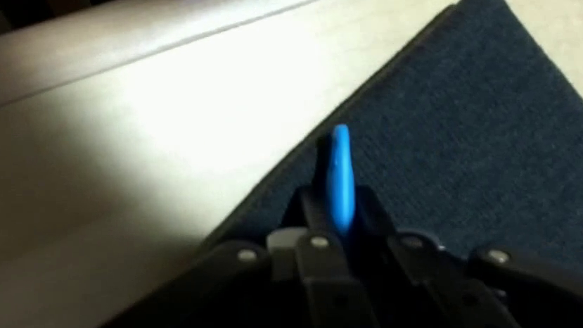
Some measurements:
<question>The spot at (29,232) — depth?
Options: 24.8 cm | 16.5 cm</question>
<answer>16.5 cm</answer>
<question>The spot at (356,290) is it farther from camera than the spot at (0,154)?
Options: No | Yes</question>
<answer>No</answer>
<question>Is it more than 8 cm from the camera to the spot at (444,296)?
Options: Yes | No</question>
<answer>Yes</answer>
<question>Can you measure the spot at (577,255) to the spot at (356,290)?
Options: 3.0 cm | 6.0 cm | 12.0 cm</question>
<answer>12.0 cm</answer>
<question>Give the depth of the spot at (399,120) relative to the camera.
Options: 57.8 cm | 32.1 cm | 17.8 cm</question>
<answer>17.8 cm</answer>
<question>Checking: how far is the spot at (135,253) from my camera right now?
Options: 67.3 cm | 34.4 cm | 131.9 cm | 17.5 cm</question>
<answer>17.5 cm</answer>
